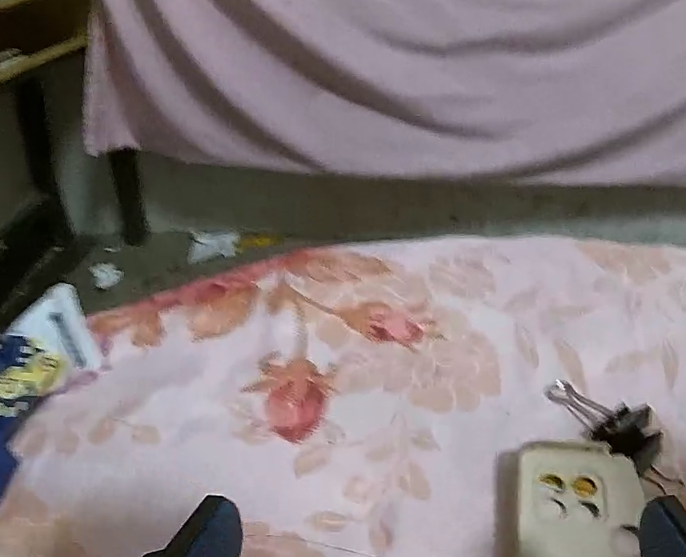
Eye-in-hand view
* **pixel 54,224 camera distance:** 120.5 centimeters
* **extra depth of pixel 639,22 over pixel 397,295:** 50.6 centimeters
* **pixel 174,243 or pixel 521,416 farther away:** Pixel 174,243
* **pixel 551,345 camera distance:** 20.9 centimeters
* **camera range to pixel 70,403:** 17.7 centimeters
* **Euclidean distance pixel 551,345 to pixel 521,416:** 4.7 centimeters
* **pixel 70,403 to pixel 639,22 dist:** 102.9 centimeters
